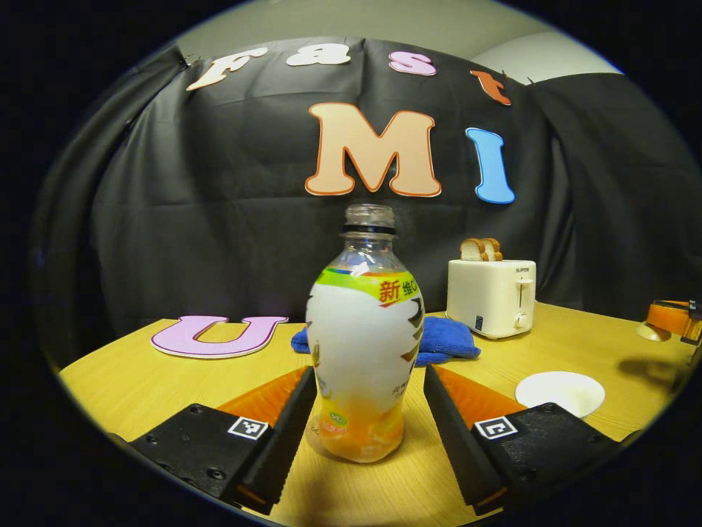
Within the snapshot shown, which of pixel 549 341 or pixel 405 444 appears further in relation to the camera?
pixel 549 341

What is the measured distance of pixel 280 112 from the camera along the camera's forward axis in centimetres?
55.3

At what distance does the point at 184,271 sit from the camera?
58.7 centimetres

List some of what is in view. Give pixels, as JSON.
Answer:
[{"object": "teacup", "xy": [560, 391]}, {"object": "water bottle", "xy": [365, 344]}, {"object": "wooden table", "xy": [123, 380]}]

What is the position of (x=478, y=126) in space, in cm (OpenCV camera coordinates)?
(43.7, -56.4, 61.4)

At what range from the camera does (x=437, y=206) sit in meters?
0.63

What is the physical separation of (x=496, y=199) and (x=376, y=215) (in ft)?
2.37

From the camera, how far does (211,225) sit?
0.59 metres

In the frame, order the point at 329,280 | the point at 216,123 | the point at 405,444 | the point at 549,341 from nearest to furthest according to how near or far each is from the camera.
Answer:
1. the point at 329,280
2. the point at 405,444
3. the point at 549,341
4. the point at 216,123

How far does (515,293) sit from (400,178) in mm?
450

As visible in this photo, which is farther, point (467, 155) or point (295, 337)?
point (467, 155)

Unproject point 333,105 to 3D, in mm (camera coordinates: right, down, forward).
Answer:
(-68, -536, 552)

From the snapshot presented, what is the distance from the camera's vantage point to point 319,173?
0.58 m

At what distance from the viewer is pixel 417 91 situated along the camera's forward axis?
23.12 inches

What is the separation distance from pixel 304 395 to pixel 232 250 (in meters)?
0.59

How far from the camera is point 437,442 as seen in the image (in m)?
0.15

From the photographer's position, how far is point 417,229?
2.101ft

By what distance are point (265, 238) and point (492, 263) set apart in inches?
22.01
